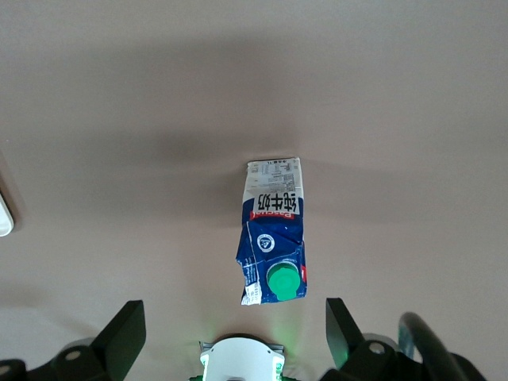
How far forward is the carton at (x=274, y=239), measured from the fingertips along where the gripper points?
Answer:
13.4 cm.
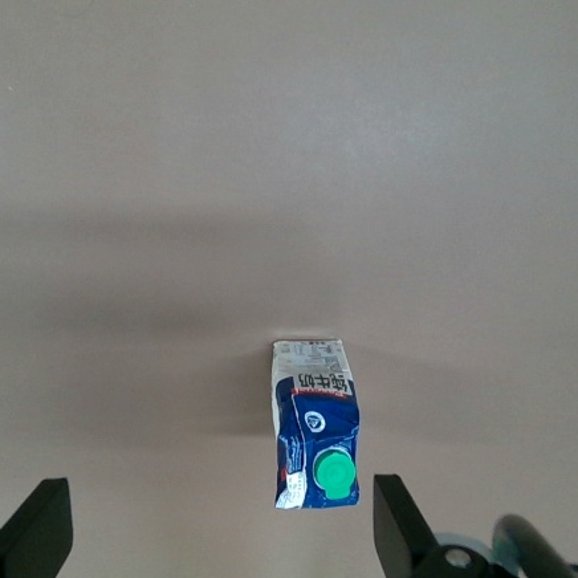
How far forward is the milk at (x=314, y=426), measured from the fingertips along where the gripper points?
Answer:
22.8 cm.
